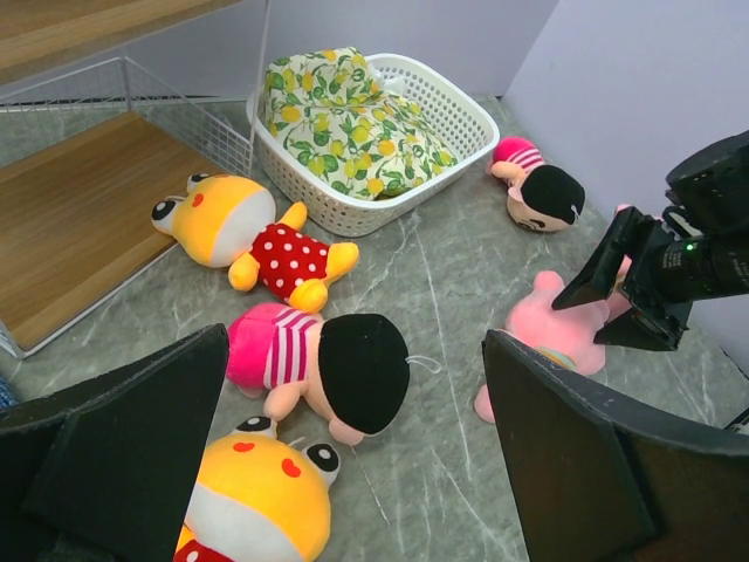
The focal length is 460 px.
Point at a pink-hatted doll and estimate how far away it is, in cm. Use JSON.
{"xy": [544, 196], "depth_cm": 65.9}
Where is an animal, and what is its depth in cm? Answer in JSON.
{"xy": [225, 227], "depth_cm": 44.4}
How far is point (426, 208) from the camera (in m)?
0.67
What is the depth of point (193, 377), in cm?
12.2
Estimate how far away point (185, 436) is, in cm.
11.8
